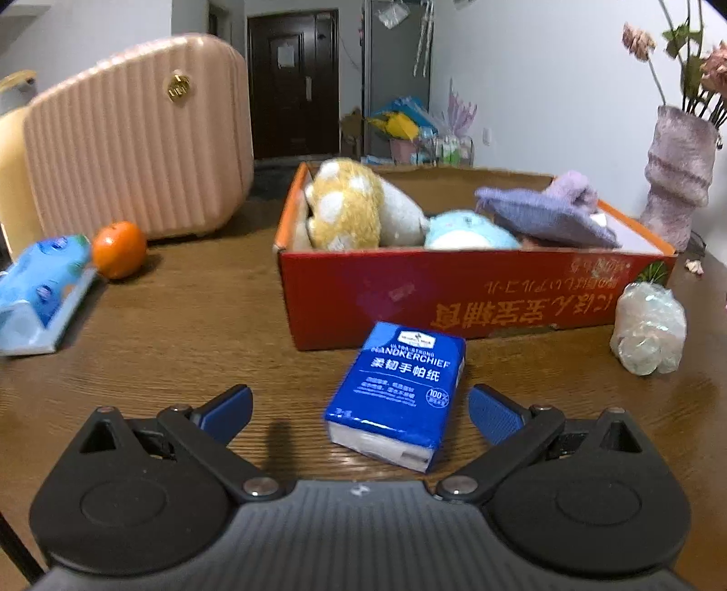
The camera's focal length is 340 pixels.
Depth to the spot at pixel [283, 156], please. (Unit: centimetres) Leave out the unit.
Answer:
431.0
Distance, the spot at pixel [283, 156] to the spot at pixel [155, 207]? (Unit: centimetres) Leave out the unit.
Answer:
451.4
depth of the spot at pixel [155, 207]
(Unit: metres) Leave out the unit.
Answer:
0.319
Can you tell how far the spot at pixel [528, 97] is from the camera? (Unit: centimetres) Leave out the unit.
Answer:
111.3
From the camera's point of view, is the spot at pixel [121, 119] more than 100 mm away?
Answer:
yes
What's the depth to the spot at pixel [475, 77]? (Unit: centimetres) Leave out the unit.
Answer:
155.6
